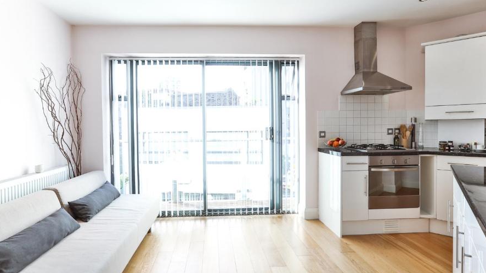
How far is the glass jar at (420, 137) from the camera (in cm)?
390.0
